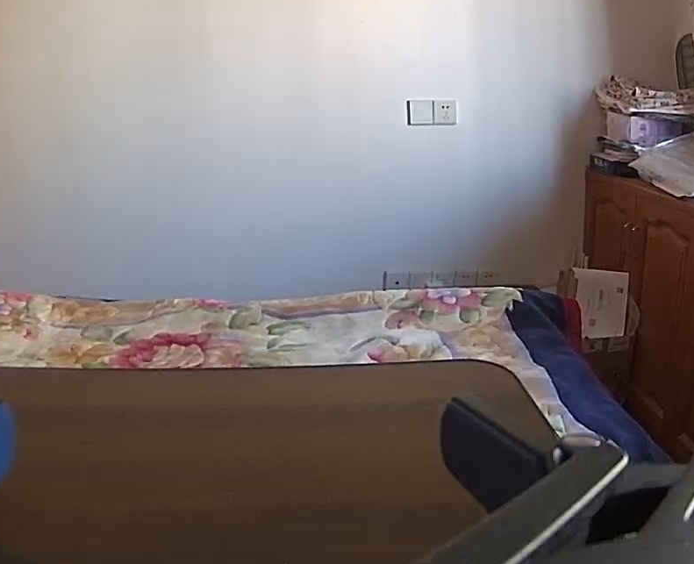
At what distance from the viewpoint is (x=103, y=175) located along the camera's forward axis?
2190 millimetres

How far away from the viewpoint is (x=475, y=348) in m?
1.331

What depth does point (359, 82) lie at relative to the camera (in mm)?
2171

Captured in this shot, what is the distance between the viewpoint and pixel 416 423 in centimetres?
50.6

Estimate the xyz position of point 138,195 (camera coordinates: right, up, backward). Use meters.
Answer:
(-0.738, 0.309, -2.218)

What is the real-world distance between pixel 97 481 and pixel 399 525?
0.206 m

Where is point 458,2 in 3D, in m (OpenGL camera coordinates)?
(0.419, 0.963, -2.114)

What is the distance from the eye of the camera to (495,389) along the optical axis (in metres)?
0.560

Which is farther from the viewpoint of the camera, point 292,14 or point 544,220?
point 544,220

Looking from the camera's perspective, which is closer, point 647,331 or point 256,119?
point 647,331

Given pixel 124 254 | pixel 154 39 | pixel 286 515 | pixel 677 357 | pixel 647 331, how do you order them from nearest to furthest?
pixel 286 515 < pixel 677 357 < pixel 647 331 < pixel 154 39 < pixel 124 254

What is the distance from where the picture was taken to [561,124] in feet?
7.362

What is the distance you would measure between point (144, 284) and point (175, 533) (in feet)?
6.715

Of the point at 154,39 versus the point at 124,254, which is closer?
the point at 154,39

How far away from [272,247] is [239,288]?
7.50 inches

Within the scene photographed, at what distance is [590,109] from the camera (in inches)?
87.90

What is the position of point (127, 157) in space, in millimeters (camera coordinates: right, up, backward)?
(-768, 442, -2180)

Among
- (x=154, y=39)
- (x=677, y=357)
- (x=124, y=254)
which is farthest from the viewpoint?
(x=124, y=254)

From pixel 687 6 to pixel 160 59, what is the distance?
1.955 m

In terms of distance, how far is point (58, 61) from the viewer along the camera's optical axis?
81.42 inches

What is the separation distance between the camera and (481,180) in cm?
228.0

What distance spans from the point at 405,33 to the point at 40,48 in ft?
4.294

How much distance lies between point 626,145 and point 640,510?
86.73 inches
